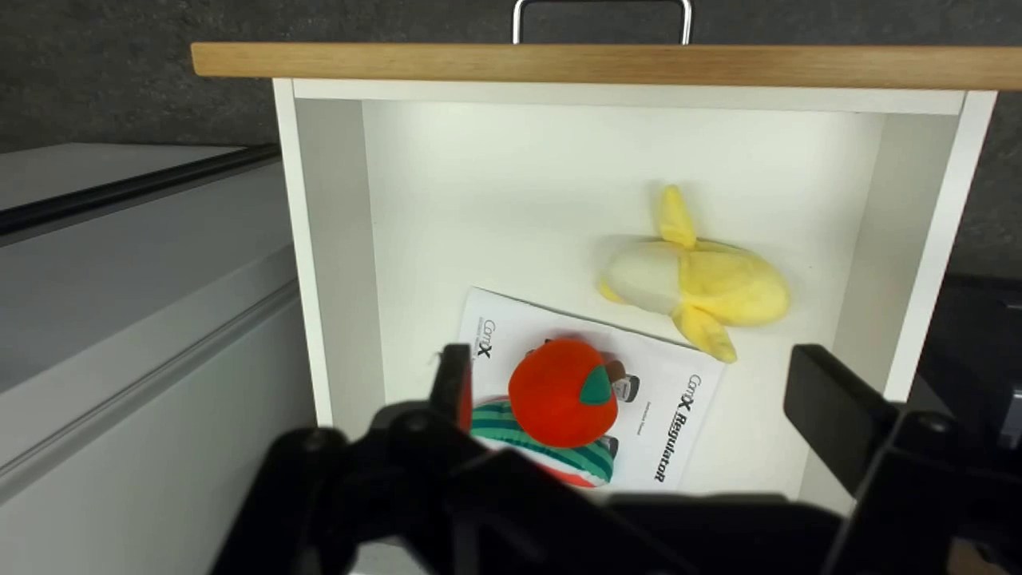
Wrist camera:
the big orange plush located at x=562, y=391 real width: 8 cm
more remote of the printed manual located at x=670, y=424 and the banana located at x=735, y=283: the printed manual
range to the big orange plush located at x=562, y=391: 42 cm
